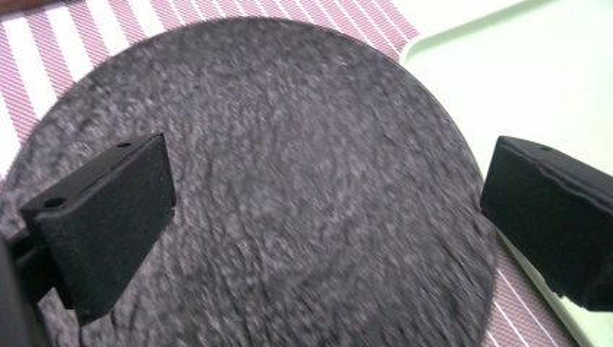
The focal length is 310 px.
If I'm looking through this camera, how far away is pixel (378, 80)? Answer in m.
0.174 m.

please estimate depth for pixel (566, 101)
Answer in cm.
20.6 cm.

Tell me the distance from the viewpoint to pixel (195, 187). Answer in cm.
14.9 cm.

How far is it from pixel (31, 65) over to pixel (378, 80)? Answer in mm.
187 mm.

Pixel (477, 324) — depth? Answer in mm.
129 mm.

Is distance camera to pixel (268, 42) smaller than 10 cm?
No.

